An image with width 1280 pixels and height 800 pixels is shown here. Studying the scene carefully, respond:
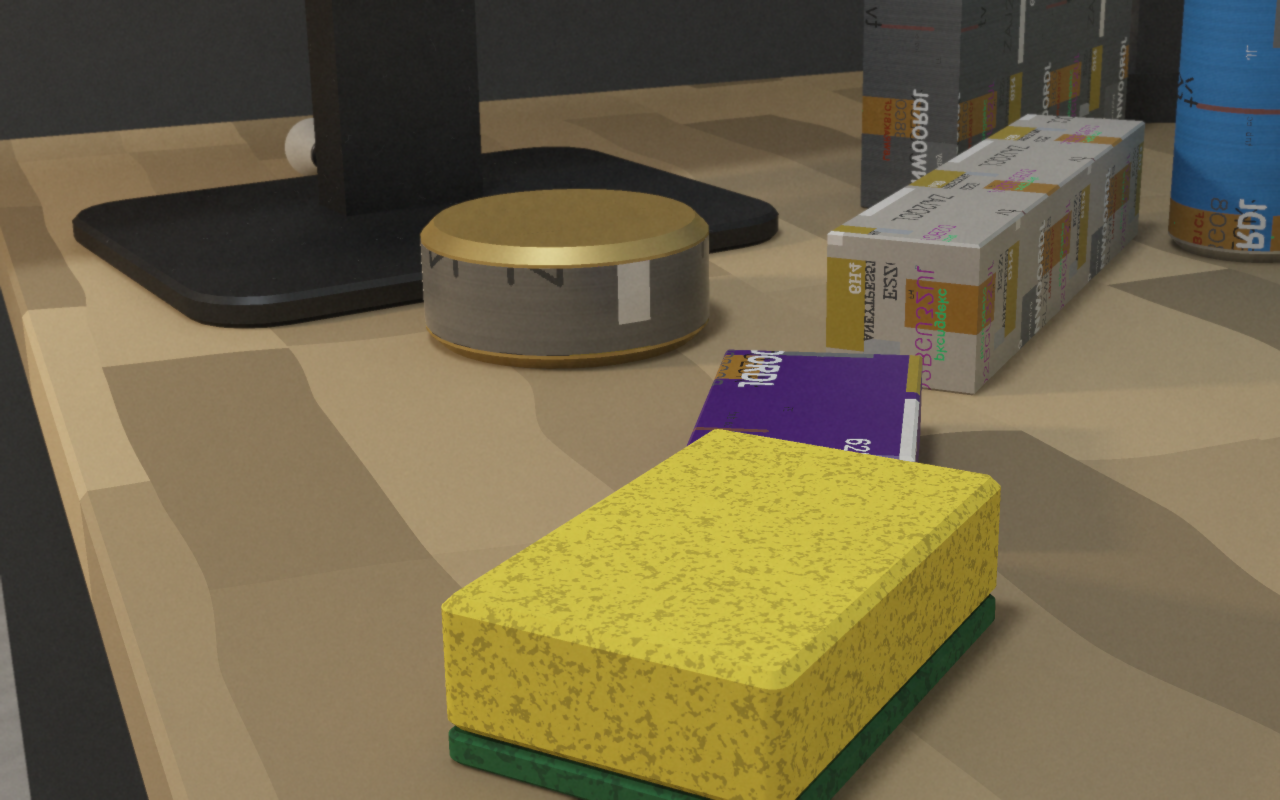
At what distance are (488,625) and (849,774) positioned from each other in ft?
0.210

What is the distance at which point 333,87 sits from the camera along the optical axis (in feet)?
2.167

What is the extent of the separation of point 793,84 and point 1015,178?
0.453 meters

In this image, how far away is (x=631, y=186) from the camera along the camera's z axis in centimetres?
71.2

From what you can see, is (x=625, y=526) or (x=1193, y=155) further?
(x=1193, y=155)

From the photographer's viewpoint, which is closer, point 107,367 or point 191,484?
point 191,484

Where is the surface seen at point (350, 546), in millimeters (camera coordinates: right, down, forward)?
(-63, 32, 407)

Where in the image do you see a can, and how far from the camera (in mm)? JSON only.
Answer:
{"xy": [565, 277], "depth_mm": 514}

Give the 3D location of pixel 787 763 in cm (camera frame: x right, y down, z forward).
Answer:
(2.2, 5.5, 28.4)

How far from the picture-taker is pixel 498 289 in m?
0.519

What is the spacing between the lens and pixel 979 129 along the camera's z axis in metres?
0.700

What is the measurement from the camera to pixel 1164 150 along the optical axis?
812 millimetres

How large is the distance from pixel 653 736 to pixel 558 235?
25.8 cm

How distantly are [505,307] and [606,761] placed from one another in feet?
0.784

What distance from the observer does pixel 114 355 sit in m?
0.547

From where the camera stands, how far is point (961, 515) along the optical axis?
1.116 feet

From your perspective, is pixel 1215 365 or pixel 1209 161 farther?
pixel 1209 161

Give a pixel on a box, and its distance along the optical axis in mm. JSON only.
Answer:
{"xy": [985, 247], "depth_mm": 489}

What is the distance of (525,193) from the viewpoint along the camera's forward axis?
0.584 m
